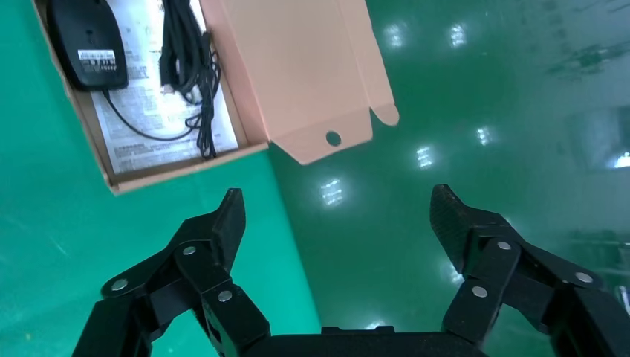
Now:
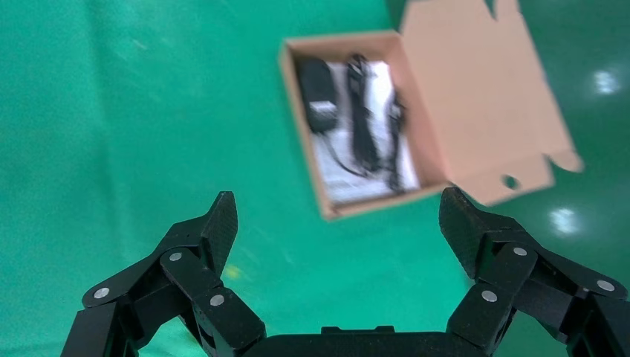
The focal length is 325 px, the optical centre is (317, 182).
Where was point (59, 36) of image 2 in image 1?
out of view
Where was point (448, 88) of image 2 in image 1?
[265, 31]
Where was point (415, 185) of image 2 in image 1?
[234, 144]
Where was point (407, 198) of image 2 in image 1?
[223, 158]
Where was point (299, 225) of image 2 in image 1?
[72, 204]
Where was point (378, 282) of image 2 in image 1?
hidden
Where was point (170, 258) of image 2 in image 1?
on the gripper
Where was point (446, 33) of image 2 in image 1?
out of view
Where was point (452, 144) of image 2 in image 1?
[269, 98]
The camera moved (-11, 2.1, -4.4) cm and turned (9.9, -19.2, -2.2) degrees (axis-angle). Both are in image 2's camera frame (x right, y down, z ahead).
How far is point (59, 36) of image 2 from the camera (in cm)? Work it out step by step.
Match in image 1: out of view, so can't triangulate
Estimated depth ≈ 40.0 cm
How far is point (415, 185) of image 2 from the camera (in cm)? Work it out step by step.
Match in image 1: (234, 144)
Lens distortion: small
With the camera's turn undone = (234, 144) rotated by (-9.9, 19.2, 2.2) degrees = (345, 200)
Shift in x = 345 - 415 = -70 px
Pixels from centre = 345 - 317 = 28 px
Depth = (focal length × move right - pixels from centre × move ahead) / shift = (325 × (-11) - 28 × (-4.4)) / (-70) = (-3575 - (-123.2)) / (-70) = -3451.8 / (-70) = 49.3 cm
